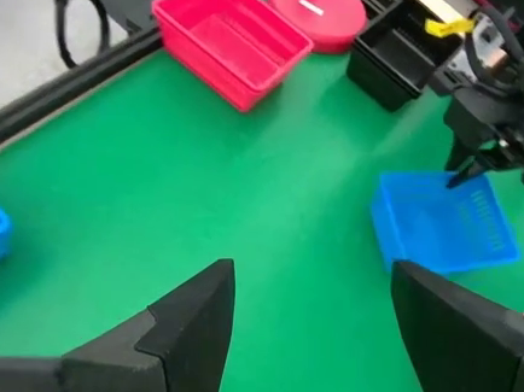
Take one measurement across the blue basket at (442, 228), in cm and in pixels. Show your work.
Physical size: about 15.2 cm
Edges: (374, 223), (507, 223)
Size in pixels = 507 - 374 = 133 px
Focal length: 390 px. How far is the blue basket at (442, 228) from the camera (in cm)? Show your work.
Depth = focal length * physical size / size in pixels = 390 * 15.2 / 133 = 44.6 cm
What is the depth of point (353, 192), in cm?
46.8
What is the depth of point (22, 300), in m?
0.33
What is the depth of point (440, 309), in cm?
7.9
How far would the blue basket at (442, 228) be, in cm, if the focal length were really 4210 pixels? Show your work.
Depth = focal length * physical size / size in pixels = 4210 * 15.2 / 133 = 481.1 cm
